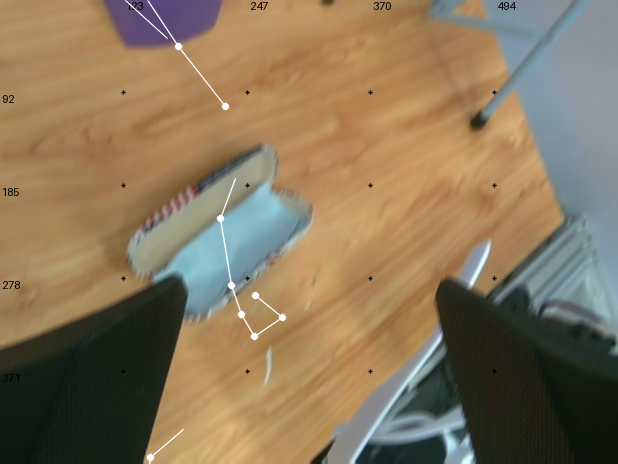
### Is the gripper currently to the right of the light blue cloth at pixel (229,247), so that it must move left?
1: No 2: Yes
2

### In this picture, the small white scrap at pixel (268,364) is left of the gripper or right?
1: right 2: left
2

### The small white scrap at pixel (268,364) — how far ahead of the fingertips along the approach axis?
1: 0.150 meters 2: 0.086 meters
2

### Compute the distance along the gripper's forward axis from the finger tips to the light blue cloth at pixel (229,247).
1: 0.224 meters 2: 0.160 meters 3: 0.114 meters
2

